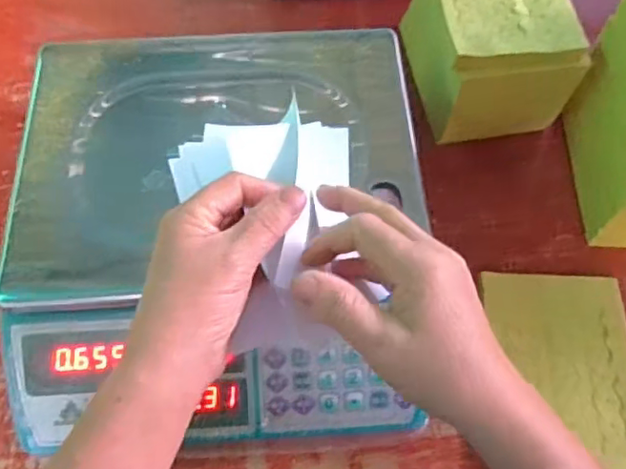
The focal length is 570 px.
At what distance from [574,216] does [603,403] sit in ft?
0.55

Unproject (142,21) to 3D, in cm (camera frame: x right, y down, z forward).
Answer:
(-18.7, -23.5, 62.1)

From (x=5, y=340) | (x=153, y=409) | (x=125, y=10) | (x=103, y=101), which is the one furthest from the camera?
(x=125, y=10)

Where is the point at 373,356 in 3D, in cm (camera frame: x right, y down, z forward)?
(3.0, 6.1, 28.6)

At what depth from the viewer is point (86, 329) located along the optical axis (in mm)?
398

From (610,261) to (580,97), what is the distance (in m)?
0.16

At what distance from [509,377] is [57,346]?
0.971 feet

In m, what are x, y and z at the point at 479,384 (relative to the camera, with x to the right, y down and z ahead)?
(0.081, 0.073, 0.276)

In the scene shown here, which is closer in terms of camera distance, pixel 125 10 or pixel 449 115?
pixel 449 115

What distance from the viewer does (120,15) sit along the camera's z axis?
623 millimetres

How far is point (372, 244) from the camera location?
0.992ft

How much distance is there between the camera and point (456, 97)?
0.48 meters

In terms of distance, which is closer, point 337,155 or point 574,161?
point 337,155

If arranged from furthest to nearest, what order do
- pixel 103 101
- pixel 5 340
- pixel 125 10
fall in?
1. pixel 125 10
2. pixel 103 101
3. pixel 5 340

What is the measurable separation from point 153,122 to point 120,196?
64 mm

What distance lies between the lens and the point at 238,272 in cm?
30.4

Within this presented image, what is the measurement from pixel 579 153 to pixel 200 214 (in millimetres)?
381

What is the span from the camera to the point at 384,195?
407 millimetres

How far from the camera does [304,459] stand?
0.43 meters

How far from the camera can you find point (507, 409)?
276 mm

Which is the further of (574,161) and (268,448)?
(574,161)

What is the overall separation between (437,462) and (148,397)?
24.9 centimetres

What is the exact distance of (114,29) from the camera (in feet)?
2.02
